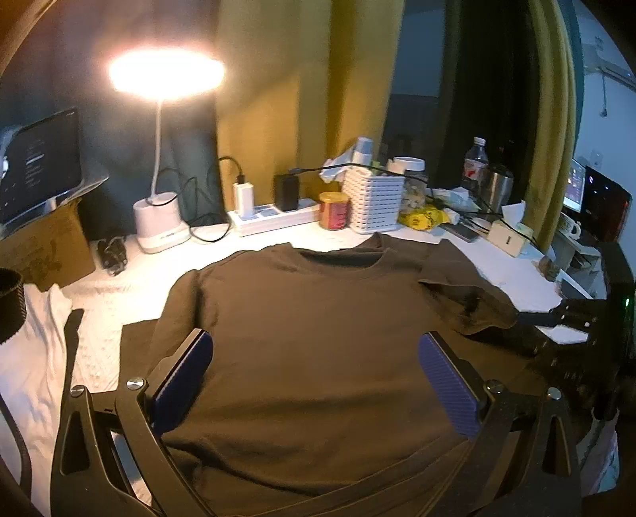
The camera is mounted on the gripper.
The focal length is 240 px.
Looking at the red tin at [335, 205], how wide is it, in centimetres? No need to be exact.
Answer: Around 5 cm across.
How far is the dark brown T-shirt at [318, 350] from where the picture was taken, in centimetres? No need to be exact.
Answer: It's roughly 23 cm from the lens.
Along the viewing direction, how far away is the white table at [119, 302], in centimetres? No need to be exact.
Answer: 25 cm or so.
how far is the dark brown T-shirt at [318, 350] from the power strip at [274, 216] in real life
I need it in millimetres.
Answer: Close to 283 mm.
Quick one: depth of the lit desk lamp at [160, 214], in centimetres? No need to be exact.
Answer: Maybe 37 cm.
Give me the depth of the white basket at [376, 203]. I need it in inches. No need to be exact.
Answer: About 17 in.
